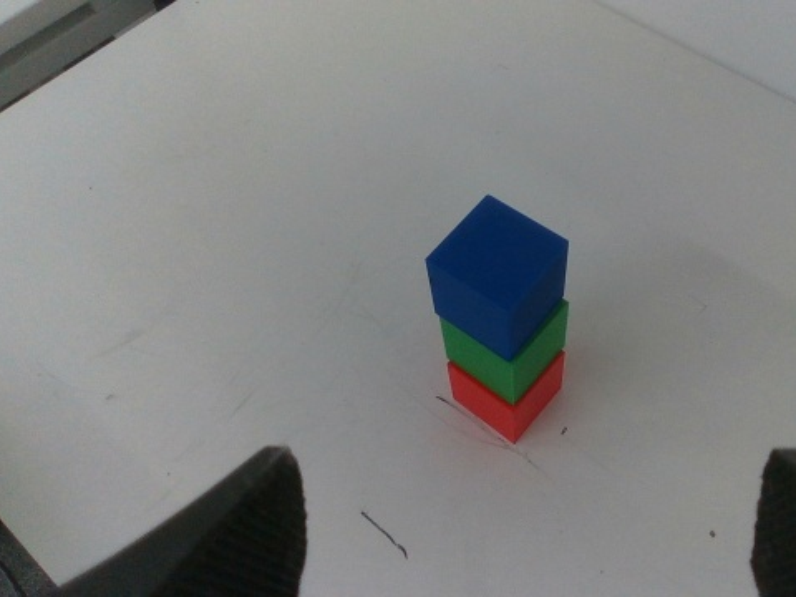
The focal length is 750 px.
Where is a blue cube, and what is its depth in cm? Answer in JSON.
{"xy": [498, 259], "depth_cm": 35.0}
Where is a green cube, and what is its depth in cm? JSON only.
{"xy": [504, 375], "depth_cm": 39.3}
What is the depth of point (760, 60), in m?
0.612
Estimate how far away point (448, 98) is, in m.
0.605
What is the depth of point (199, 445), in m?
0.474
